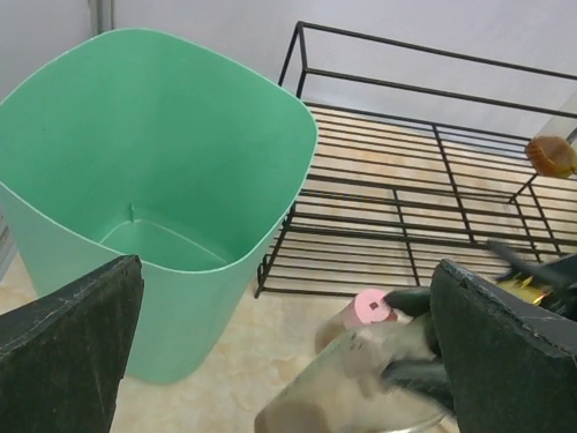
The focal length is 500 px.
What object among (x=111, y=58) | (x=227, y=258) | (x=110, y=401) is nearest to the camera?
(x=110, y=401)

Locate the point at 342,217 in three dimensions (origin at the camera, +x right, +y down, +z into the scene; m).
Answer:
(0.074, 0.001, 0.693)

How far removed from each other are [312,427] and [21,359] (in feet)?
0.789

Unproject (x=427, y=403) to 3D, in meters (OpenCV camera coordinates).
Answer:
(0.063, 0.085, 0.229)

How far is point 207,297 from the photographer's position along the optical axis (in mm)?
335

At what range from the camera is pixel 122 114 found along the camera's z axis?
0.475 m

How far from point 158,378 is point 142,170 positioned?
22.0cm

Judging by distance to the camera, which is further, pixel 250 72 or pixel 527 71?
pixel 527 71

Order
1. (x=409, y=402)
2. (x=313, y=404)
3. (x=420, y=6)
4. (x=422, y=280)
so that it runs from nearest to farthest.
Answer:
(x=409, y=402)
(x=313, y=404)
(x=422, y=280)
(x=420, y=6)

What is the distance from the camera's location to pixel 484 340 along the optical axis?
110 mm

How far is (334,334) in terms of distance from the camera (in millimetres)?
545

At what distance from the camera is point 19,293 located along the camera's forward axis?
20.64 inches

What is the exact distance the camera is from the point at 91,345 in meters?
0.111

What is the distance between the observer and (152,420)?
0.485 m

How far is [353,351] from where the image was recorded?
251 millimetres

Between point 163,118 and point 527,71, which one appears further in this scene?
point 527,71

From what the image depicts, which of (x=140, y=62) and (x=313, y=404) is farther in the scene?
(x=140, y=62)

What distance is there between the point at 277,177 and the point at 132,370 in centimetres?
23.1

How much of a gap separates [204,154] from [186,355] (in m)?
0.200

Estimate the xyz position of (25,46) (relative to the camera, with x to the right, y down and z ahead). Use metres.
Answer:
(-0.309, -0.199, 0.573)

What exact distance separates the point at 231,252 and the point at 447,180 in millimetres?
399

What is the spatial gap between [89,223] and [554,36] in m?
0.705

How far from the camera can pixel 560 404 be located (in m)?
0.080
